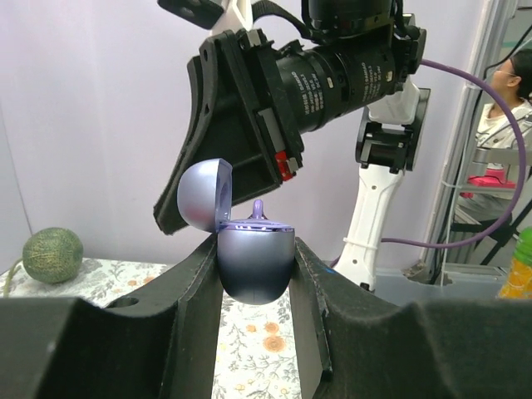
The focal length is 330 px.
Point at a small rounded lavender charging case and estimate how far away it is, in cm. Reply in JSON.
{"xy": [255, 245], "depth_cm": 10.4}
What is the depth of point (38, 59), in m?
0.711
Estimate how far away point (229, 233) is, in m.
0.110
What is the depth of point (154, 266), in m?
0.808
